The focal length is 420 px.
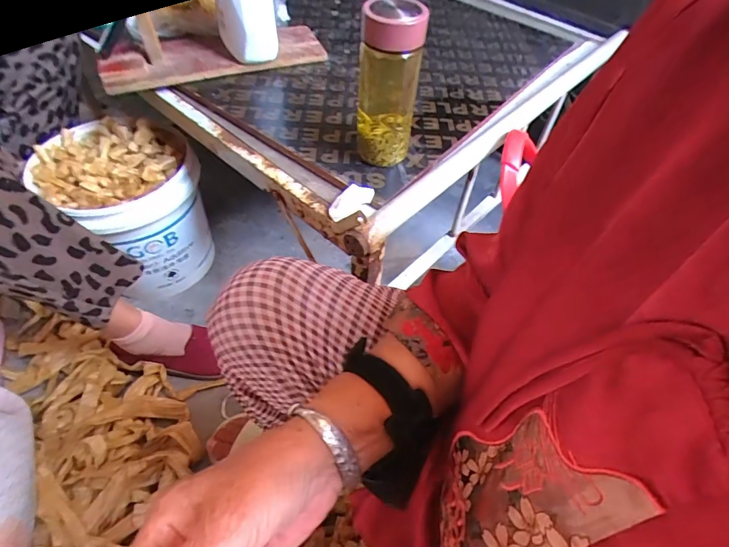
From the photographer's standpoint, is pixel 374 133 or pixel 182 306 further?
pixel 182 306

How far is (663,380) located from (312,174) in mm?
465

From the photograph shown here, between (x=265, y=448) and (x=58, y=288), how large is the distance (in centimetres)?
46.0

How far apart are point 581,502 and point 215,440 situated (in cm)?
61.8

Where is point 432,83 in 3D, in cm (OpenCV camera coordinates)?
(11.9, -33.1, 72.5)

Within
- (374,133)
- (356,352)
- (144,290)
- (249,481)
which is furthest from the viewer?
(144,290)

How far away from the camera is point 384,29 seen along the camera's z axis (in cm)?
44.4

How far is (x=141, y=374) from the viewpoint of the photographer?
0.720 m

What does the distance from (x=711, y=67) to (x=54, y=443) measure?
2.656 feet

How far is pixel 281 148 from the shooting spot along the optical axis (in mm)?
566

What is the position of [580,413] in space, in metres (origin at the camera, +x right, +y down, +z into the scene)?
(0.087, 0.057, 0.167)

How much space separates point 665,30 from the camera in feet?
0.511

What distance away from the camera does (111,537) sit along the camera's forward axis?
0.545 m

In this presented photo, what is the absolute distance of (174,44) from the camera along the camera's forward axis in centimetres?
65.3

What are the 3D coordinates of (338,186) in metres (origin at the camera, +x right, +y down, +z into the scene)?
(-0.034, -0.112, 0.539)

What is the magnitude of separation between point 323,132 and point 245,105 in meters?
0.124

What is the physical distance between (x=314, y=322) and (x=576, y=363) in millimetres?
208

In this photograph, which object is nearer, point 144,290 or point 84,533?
point 84,533

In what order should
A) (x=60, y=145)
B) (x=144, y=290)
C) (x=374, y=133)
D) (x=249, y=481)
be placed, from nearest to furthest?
(x=249, y=481), (x=374, y=133), (x=60, y=145), (x=144, y=290)

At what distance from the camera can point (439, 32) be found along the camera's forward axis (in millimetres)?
865

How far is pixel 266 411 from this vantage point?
1.293ft

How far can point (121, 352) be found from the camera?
69.9 centimetres

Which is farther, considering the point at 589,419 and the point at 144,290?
the point at 144,290
